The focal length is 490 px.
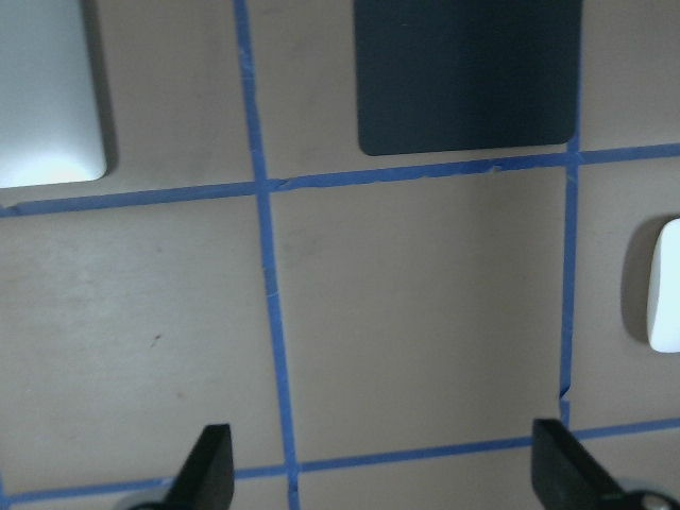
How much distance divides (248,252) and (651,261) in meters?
0.329

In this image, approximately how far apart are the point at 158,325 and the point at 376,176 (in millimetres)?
208

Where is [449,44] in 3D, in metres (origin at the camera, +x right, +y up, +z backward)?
(0.075, 0.150, -0.354)

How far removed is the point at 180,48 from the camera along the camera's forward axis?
345 mm

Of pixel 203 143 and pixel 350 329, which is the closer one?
pixel 203 143

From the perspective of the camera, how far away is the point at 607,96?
0.371 metres

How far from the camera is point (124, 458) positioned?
415 millimetres

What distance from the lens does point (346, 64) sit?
13.94 inches

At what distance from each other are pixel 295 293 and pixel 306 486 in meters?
0.177

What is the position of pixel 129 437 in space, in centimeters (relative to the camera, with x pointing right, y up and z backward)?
(-18.2, -15.6, -41.1)

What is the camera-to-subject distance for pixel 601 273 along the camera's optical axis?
1.323 feet

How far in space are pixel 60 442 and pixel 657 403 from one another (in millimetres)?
517

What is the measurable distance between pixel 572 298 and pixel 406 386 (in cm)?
15.6

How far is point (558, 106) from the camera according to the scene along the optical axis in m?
0.370

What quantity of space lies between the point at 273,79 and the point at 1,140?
19.8 cm

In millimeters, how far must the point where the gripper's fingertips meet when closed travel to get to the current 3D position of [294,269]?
238

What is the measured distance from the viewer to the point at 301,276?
1.275 ft

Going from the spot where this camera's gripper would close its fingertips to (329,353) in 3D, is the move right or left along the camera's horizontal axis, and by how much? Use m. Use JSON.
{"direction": "left", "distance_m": 0.024}

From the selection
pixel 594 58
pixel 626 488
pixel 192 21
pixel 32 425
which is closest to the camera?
pixel 192 21

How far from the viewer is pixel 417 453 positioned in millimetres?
431

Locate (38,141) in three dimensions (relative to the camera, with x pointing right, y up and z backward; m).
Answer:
(-0.220, 0.078, -0.349)

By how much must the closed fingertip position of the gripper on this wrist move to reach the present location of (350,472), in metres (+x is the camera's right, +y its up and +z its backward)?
(-0.008, -0.134, -0.272)

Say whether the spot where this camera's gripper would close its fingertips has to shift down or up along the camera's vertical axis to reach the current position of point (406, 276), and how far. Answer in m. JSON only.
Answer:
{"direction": "up", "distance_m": 0.040}

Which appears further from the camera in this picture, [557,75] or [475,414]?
[475,414]

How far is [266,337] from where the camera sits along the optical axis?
1.306 feet

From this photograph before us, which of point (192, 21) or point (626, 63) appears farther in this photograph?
point (626, 63)

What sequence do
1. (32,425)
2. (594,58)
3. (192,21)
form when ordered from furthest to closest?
(32,425)
(594,58)
(192,21)
